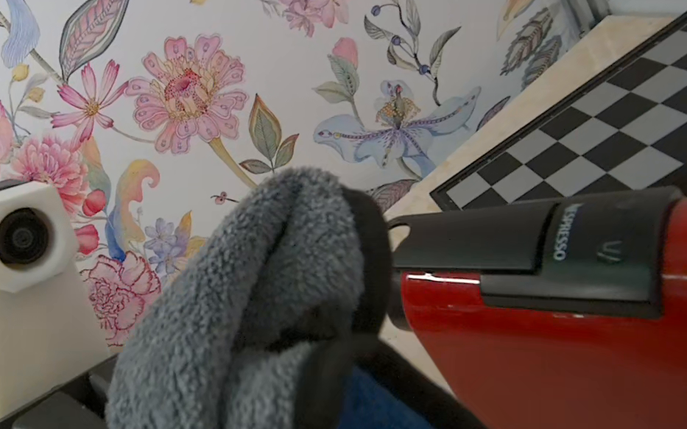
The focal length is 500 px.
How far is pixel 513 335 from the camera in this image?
282 mm

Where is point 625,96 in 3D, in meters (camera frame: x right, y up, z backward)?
(0.256, 0.104, -0.561)

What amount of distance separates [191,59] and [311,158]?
0.21m

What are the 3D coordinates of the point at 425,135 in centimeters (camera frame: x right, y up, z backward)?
(10.5, 10.4, -76.2)

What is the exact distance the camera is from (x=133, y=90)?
1.914ft

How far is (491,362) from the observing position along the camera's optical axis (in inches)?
12.00

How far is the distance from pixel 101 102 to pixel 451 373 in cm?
49.2

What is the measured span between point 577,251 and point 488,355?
0.08m

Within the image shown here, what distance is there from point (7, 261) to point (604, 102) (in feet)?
1.86

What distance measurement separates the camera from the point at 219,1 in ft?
1.93

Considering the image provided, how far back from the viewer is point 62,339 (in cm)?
15.8

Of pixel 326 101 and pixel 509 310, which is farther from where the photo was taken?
pixel 326 101

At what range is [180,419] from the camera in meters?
0.09

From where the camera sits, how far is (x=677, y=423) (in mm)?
265

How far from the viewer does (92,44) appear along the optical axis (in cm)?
54.4

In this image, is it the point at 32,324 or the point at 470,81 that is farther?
the point at 470,81

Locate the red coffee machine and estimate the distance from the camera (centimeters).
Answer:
[677,345], 23.7 centimeters

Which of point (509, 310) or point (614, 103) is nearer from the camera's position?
point (509, 310)
